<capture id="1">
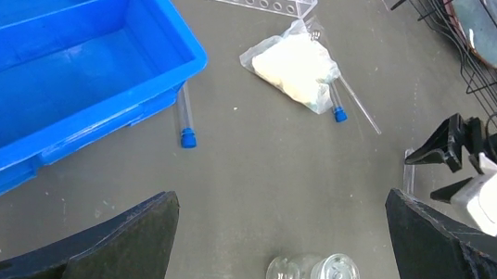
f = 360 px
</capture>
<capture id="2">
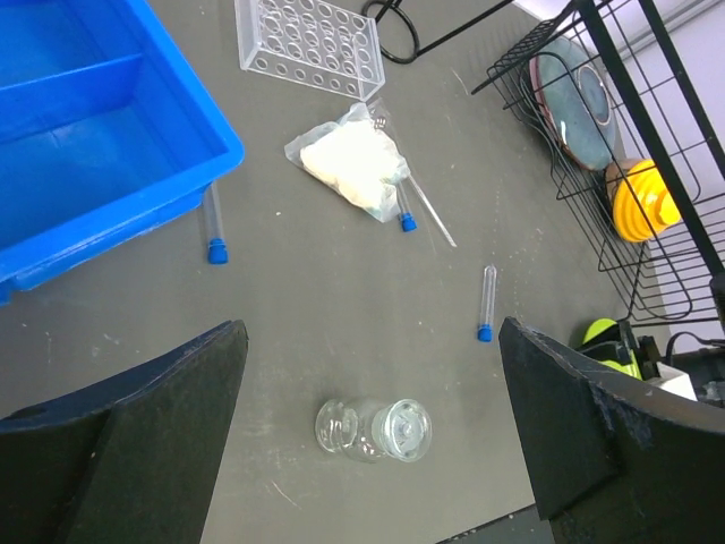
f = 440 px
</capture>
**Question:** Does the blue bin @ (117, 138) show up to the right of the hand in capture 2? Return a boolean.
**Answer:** false

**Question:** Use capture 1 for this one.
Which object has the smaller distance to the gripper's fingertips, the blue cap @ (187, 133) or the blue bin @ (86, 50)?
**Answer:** blue cap

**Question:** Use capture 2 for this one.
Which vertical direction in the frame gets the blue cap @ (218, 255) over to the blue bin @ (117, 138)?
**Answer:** up

